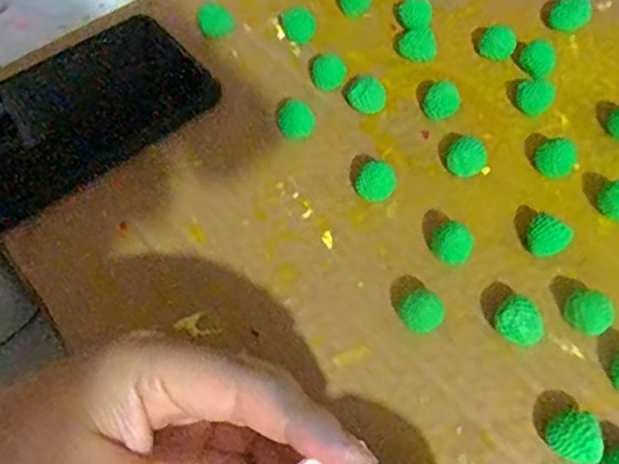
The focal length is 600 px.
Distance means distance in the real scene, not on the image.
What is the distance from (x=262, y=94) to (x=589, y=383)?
0.716ft

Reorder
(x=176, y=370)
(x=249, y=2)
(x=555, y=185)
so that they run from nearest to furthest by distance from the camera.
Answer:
(x=176, y=370), (x=555, y=185), (x=249, y=2)

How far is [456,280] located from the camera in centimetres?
29.0

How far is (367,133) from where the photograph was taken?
1.092ft

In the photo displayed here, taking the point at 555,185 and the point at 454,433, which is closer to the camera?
the point at 454,433

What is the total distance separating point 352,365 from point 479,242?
0.092m

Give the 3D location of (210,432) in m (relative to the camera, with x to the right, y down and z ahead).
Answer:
(-0.034, 0.069, 0.207)

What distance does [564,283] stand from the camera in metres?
0.293

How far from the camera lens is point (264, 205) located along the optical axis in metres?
0.303

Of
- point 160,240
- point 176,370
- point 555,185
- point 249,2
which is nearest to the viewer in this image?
point 176,370

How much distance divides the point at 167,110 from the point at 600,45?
10.37 inches

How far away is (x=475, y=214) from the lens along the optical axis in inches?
12.27

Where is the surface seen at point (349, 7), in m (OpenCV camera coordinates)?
(0.025, -0.141, 0.377)

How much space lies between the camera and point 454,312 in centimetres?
28.0

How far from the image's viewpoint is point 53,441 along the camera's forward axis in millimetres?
170

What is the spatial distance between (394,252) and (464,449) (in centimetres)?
9.3

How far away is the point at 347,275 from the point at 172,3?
0.658 ft

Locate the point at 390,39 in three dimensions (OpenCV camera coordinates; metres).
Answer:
(0.049, -0.117, 0.366)

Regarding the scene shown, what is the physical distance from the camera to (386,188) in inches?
12.01

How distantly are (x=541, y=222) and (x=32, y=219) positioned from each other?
0.245 m

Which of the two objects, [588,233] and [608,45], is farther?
[608,45]

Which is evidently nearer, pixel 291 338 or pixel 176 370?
pixel 176 370

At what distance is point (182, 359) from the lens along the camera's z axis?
178 millimetres
